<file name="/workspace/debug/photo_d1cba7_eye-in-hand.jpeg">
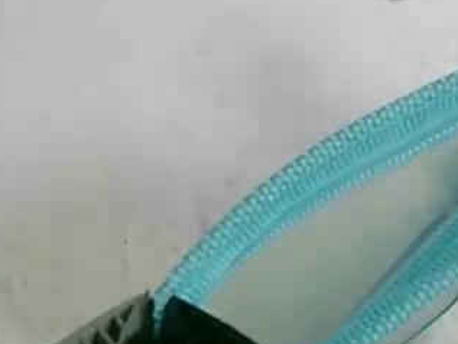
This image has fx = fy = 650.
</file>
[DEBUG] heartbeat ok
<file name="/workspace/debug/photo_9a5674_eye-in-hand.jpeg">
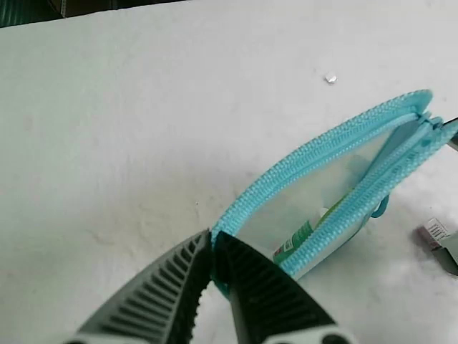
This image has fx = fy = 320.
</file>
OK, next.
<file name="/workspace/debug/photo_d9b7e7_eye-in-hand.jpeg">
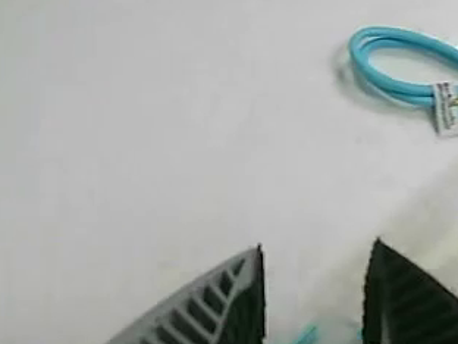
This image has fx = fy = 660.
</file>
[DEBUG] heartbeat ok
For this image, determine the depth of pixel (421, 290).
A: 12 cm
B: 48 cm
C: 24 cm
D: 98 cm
A: 12 cm
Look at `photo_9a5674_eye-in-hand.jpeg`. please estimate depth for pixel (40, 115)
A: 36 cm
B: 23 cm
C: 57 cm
A: 36 cm
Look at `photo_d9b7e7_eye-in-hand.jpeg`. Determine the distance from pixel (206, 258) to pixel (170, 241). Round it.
2 cm
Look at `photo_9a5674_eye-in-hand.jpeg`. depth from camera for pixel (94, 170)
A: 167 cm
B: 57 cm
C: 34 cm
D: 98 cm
C: 34 cm
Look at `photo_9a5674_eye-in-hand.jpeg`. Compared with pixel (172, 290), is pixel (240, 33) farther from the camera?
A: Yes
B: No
A: Yes
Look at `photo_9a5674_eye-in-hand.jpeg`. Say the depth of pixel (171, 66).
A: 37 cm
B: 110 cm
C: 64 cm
A: 37 cm
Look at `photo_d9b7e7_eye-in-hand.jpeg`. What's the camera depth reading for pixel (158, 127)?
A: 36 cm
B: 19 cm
A: 36 cm
